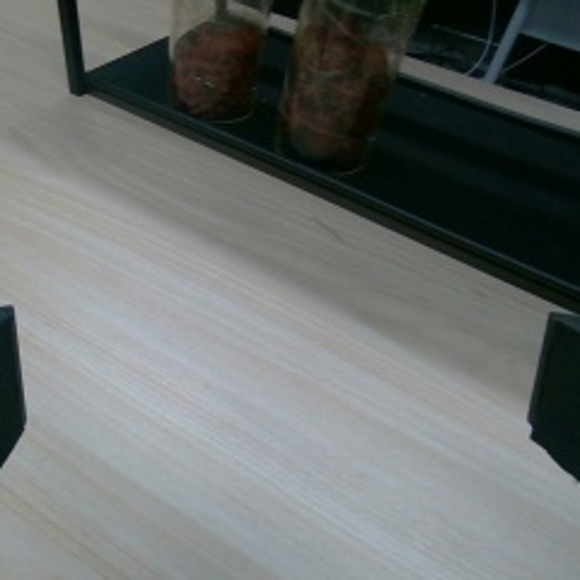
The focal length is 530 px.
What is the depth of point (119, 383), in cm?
23.3
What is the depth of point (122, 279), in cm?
27.6
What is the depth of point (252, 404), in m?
0.23
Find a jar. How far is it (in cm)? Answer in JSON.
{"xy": [354, 32], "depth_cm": 27.8}
